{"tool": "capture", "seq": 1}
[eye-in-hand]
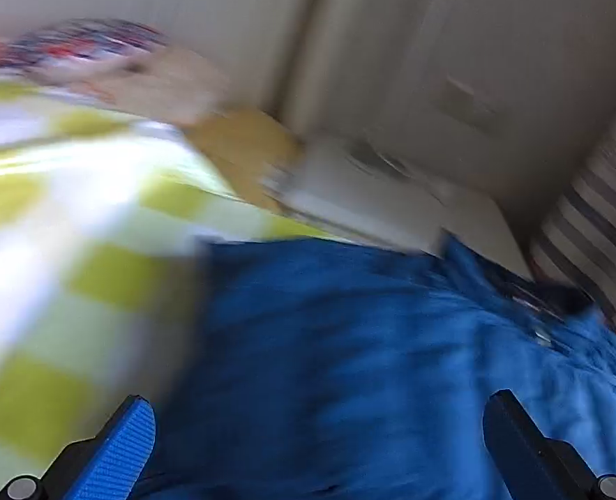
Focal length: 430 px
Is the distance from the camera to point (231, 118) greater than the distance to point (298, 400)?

yep

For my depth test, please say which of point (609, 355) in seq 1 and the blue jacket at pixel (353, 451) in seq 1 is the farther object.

point (609, 355) in seq 1

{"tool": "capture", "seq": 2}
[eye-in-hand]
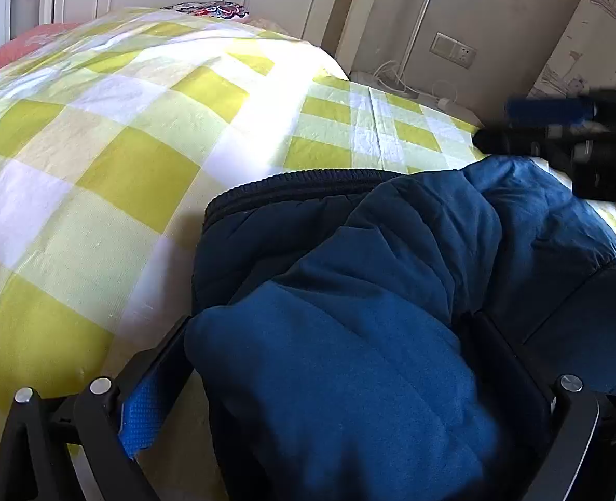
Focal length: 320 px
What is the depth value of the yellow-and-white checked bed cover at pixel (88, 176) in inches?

5.4

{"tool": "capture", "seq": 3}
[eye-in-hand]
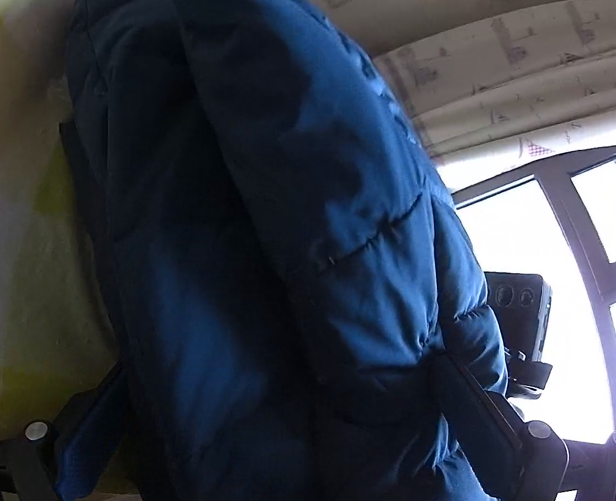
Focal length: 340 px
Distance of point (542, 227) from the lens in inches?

43.2

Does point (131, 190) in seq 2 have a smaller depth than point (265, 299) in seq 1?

yep

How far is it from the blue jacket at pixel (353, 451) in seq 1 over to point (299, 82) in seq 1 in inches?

36.8

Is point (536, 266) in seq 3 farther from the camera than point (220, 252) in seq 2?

yep

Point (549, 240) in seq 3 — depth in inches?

42.0

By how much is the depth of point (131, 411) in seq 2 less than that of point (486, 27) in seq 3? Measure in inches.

33.0

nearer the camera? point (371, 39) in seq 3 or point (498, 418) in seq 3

point (498, 418) in seq 3

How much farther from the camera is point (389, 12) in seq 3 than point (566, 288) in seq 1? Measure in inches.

26.1

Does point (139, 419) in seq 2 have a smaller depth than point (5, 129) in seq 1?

yep

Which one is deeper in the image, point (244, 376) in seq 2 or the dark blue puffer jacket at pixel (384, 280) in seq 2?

dark blue puffer jacket at pixel (384, 280) in seq 2

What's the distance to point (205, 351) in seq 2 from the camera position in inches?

3.0

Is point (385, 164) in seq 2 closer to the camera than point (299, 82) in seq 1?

yep

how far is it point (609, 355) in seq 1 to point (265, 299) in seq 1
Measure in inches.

13.7

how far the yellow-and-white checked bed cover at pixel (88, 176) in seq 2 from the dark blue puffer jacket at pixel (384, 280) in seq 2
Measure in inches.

6.0

